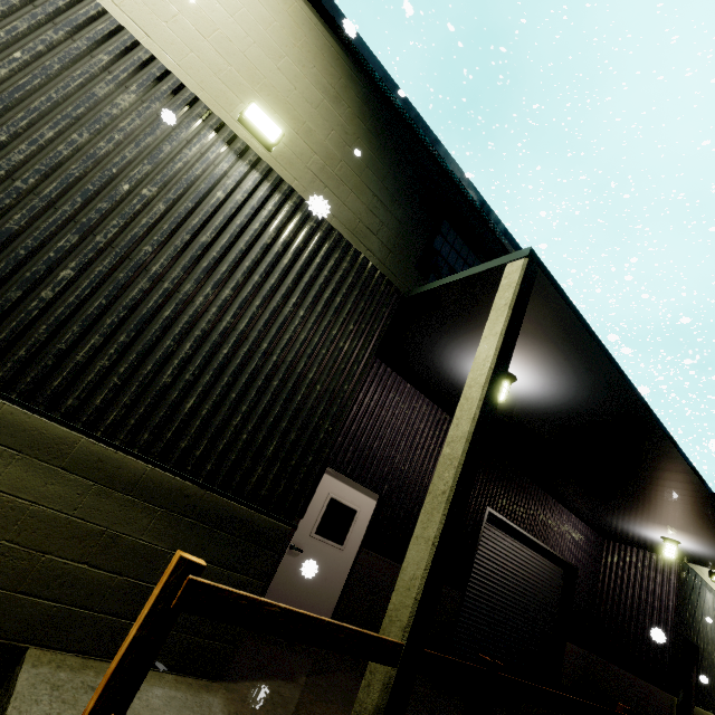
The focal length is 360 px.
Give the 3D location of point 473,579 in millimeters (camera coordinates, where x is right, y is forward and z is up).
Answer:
(2881, 8906, -5525)

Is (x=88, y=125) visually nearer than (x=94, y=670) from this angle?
No

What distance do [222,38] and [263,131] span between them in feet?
3.84

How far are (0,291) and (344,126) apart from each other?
4414mm

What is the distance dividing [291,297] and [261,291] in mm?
362

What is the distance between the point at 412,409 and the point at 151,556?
565cm

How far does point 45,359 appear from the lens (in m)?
3.00

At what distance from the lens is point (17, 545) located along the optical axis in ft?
9.18

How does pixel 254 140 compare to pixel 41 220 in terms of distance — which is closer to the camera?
pixel 41 220

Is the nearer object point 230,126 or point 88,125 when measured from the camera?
point 88,125

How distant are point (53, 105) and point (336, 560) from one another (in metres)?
7.32

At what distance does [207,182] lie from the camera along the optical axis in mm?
3902

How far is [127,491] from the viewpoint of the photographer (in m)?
3.23

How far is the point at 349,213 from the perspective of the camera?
16.3 feet

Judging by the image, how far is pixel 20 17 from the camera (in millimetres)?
3131

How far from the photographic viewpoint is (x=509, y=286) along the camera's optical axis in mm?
3672

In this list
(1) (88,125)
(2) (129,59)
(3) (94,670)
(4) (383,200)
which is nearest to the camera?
(3) (94,670)

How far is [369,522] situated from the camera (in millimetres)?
7113

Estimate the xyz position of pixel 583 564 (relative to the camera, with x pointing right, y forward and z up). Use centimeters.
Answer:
(721, 1140, -661)

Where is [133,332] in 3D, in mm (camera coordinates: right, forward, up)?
(-2116, 3377, 237)

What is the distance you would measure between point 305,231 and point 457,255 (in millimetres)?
3116

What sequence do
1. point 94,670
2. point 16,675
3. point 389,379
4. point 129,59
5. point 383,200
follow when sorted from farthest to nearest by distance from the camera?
point 389,379 → point 383,200 → point 129,59 → point 94,670 → point 16,675

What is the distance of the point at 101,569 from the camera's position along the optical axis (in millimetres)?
3072
